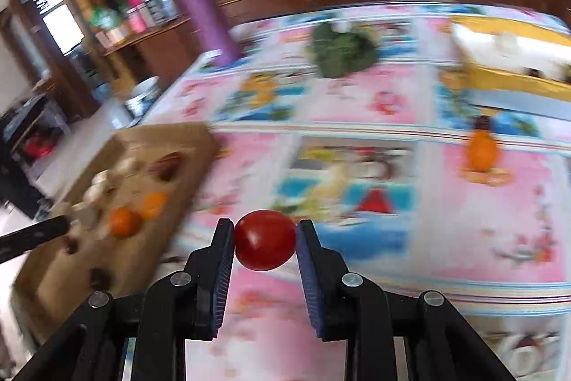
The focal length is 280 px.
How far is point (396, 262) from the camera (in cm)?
16.4
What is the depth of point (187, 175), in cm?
26.9
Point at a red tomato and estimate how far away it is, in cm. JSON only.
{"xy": [265, 240], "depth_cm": 11.5}
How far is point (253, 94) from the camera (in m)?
0.390
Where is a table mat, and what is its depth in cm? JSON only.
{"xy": [490, 249], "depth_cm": 13.6}
